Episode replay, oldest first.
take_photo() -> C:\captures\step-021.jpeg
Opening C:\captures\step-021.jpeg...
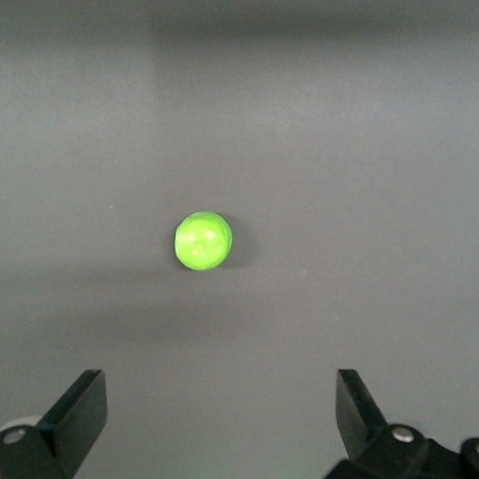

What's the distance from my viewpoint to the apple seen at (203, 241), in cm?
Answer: Approximately 49 centimetres.
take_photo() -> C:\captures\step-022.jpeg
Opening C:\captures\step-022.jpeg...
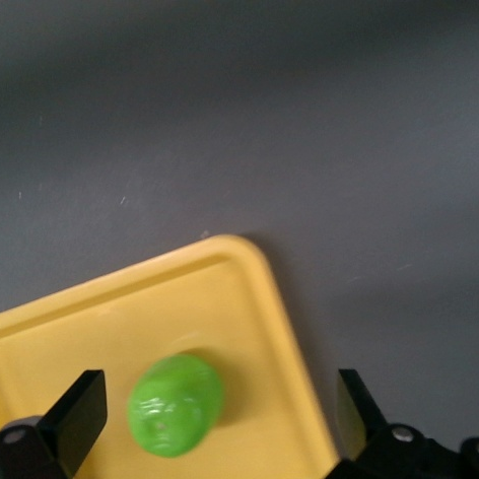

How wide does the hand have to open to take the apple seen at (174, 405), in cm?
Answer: It measures about 8 centimetres.
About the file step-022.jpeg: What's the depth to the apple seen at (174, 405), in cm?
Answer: I'd estimate 28 centimetres.
